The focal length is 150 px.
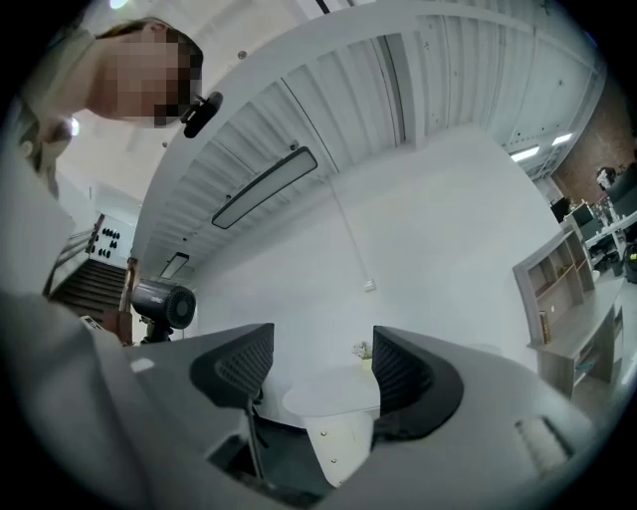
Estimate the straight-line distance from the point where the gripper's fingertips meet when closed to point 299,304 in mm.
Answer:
1298

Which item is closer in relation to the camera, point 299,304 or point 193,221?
point 299,304

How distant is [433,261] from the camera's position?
3.042 feet

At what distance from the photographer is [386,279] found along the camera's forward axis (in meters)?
1.05

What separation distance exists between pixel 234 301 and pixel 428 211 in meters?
2.33

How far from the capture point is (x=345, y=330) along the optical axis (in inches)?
41.93

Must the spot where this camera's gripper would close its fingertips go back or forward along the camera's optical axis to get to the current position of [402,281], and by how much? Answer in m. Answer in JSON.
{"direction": "forward", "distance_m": 0.886}

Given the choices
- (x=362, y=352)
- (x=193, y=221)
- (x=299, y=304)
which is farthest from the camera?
(x=193, y=221)

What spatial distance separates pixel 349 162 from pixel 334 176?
22.3 centimetres

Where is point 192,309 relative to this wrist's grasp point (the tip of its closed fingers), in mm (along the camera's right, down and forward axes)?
(-218, 52, 100)

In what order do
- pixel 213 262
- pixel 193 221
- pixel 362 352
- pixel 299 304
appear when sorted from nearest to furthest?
pixel 362 352
pixel 299 304
pixel 193 221
pixel 213 262

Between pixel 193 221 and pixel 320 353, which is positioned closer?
pixel 320 353

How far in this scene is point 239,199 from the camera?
113.8cm

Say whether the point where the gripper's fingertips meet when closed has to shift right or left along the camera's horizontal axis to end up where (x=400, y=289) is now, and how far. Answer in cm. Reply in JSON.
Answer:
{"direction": "right", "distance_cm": 58.3}

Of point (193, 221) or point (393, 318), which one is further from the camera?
point (193, 221)

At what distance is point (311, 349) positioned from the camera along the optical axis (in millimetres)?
1135

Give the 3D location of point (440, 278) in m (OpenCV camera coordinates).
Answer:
(0.840, 0.201, 0.876)

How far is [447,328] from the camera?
75.6 cm

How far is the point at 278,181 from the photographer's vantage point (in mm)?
1092

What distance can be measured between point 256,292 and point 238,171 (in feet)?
4.22

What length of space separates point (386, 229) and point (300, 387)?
1.58 m

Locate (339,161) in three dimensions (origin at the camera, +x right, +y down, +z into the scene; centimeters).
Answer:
(20.2, -91.4, 142.0)

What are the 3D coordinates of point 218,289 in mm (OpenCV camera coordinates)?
(-1562, 607, 1999)

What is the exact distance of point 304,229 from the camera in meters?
1.54

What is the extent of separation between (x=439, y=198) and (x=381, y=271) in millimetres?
787

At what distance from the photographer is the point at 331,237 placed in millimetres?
1362

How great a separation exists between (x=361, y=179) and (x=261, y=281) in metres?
1.53
